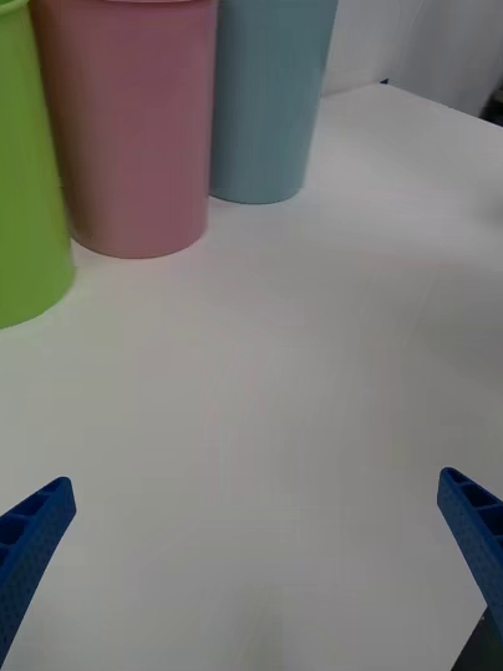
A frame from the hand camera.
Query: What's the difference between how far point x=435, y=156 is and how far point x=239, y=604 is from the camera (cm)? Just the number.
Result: 47.2
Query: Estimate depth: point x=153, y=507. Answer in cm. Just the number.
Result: 30.9
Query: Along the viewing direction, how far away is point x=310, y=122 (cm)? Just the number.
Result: 55.9
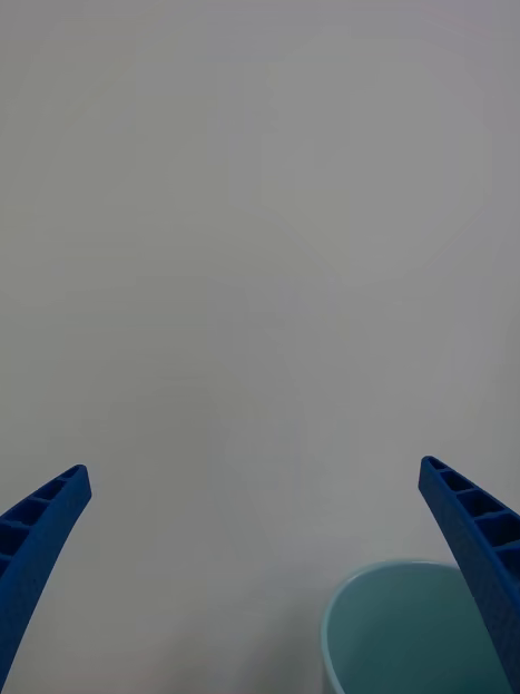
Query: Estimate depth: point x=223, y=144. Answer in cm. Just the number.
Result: 32.5
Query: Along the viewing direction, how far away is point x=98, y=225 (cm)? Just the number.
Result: 29.4
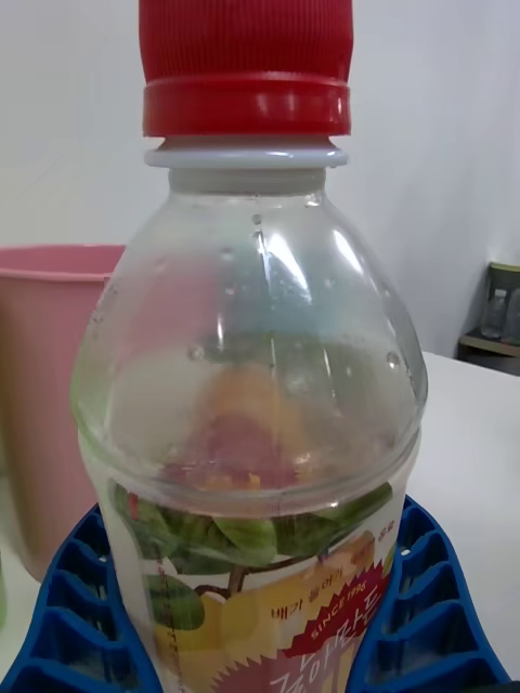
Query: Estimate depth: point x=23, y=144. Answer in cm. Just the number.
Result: 36.4
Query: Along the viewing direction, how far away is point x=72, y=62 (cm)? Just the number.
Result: 37.4
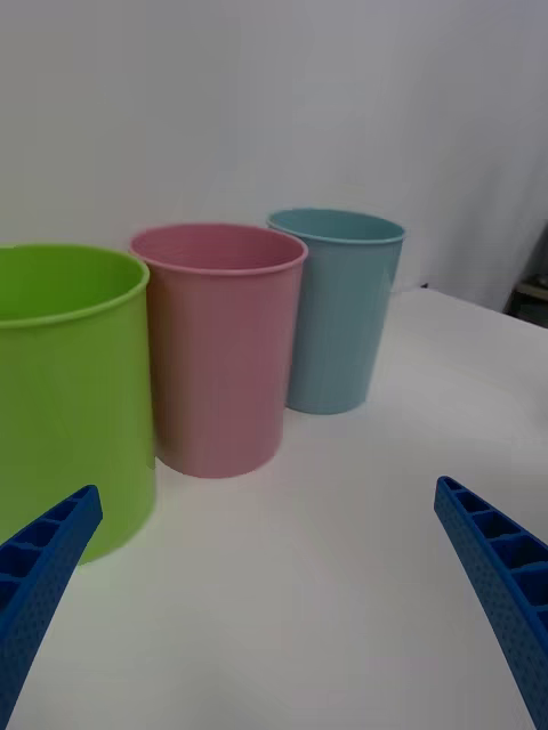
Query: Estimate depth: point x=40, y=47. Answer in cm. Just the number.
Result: 38.4
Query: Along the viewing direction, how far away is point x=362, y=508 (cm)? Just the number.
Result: 44.0
